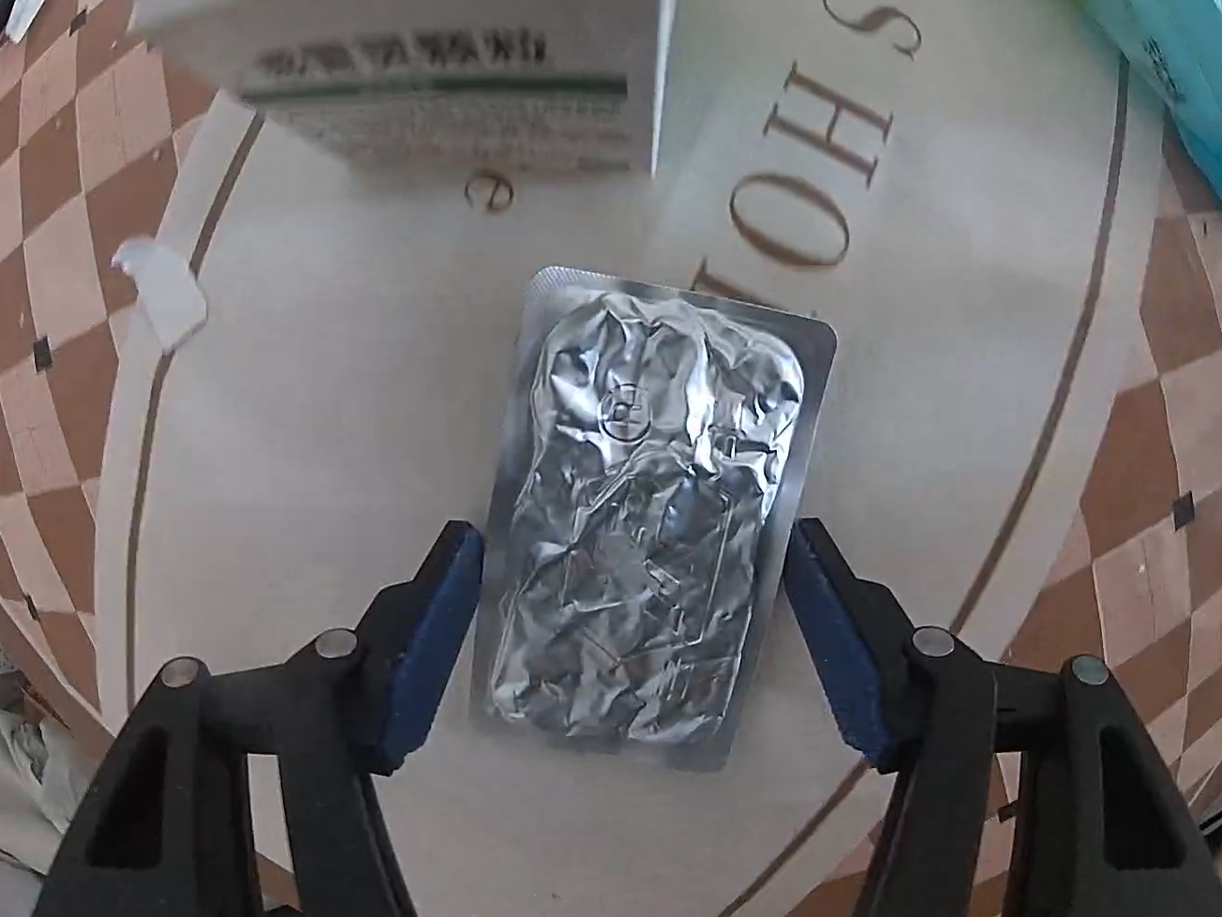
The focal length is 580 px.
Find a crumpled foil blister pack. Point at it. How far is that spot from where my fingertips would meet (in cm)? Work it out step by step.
Where the fingertips would meet: pixel (630, 528), depth ~ 13.1 cm
Crumpled foil blister pack: pixel (654, 523), depth ~ 9.8 cm
Ahead = object depth - fingertip depth = 9.8 - 13.1 = -3.3 cm
Right of the fingertips ~ 0.4 cm
Down from the fingertips ~ -0.9 cm
Straight-line distance = sqrt(ahead**2 + right**2 + down**2) = sqrt((-3.3)**2 + 0.4**2 + (-0.9)**2) = 3.4 cm
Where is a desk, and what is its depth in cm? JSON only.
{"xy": [327, 490], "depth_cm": 10.6}
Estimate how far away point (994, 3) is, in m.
0.100
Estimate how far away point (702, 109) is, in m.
0.099
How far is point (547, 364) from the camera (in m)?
0.098
